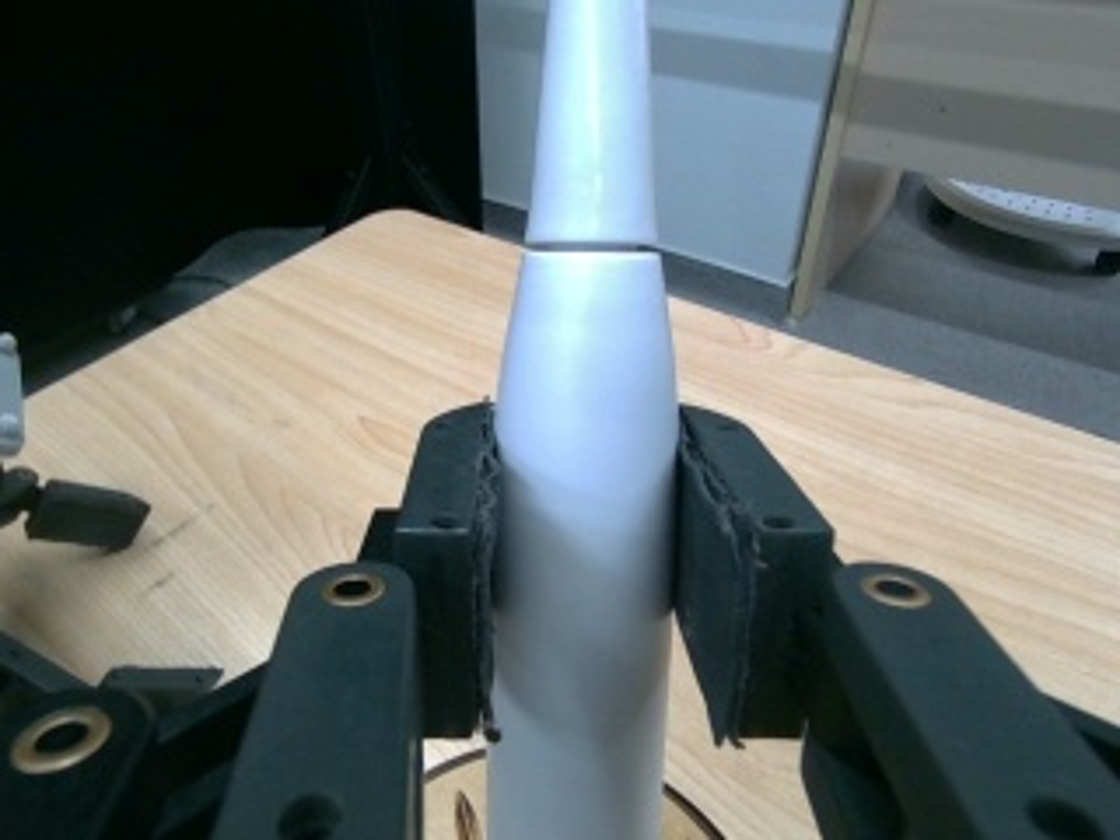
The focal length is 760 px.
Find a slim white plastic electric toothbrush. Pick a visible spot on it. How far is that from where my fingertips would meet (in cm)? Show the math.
Where the fingertips would meet: pixel (577, 463), depth ≈ 11.2 cm
Slim white plastic electric toothbrush: pixel (582, 509), depth ≈ 8.9 cm
Ahead = object depth − fingertip depth = 8.9 − 11.2 = -2.3 cm
Right of the fingertips ≈ -0.1 cm
Down from the fingertips ≈ 0.4 cm
Distance = √(ahead² + right² + down²) = √((-2.3)² + (-0.1)² + 0.4²) = 2.3 cm
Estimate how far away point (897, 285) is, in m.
1.493
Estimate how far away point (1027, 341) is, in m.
1.336
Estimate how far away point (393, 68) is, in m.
1.325
